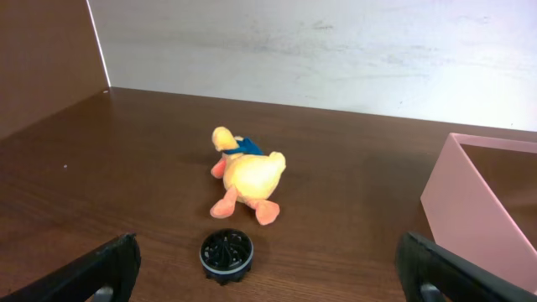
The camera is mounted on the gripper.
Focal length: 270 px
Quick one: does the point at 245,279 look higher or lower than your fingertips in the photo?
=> lower
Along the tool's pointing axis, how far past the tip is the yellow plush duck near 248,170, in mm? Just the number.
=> 209
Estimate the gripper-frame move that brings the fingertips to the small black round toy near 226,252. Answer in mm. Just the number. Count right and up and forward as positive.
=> [-40, -128, 120]
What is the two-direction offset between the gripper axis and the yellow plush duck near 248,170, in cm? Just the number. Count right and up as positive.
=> [-2.4, -9.0]
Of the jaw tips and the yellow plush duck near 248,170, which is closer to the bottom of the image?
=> the jaw tips
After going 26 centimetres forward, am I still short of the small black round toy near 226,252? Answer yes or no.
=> no
